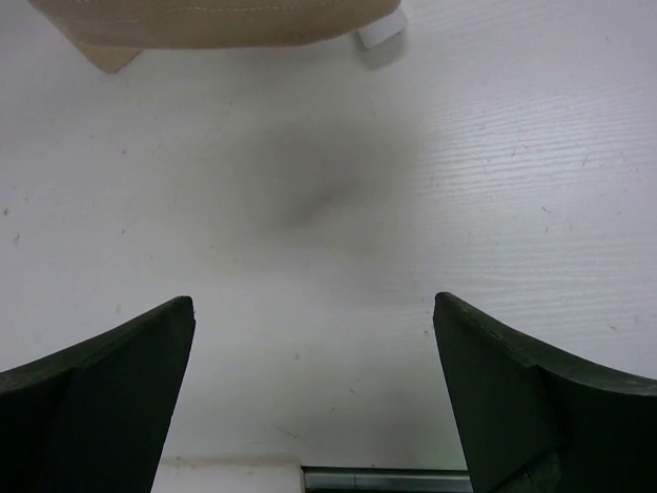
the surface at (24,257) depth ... 348 millimetres
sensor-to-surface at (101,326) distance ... 324 millimetres
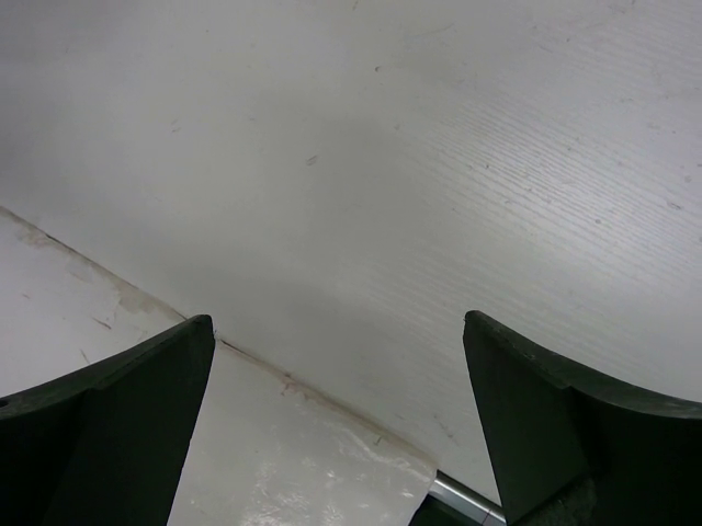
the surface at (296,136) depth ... 241 millimetres
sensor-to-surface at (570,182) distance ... 220 millimetres
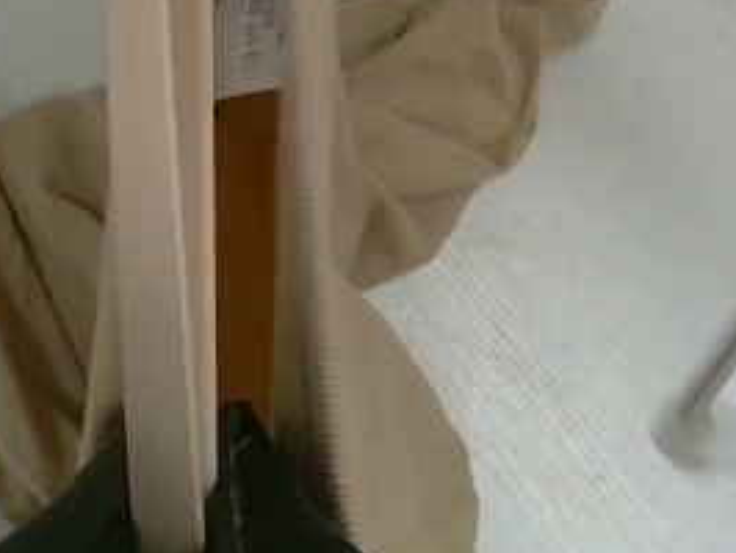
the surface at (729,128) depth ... 506 millimetres
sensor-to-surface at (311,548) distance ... 93 millimetres
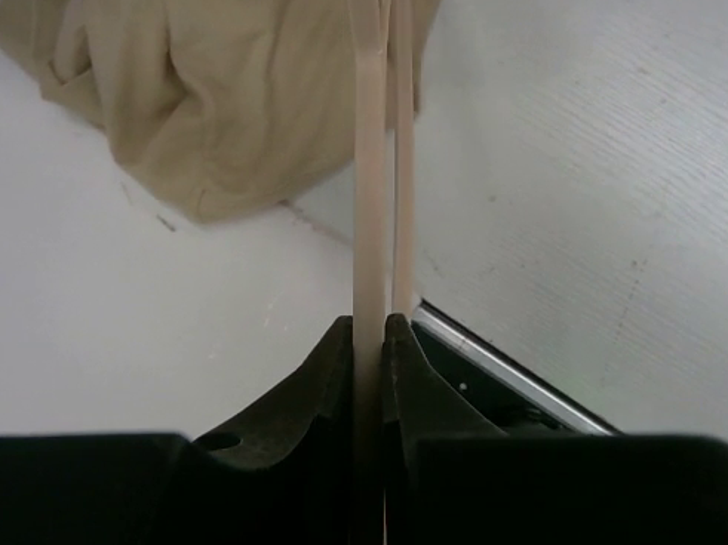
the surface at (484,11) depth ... 339 millimetres
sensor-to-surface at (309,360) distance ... 112 millimetres
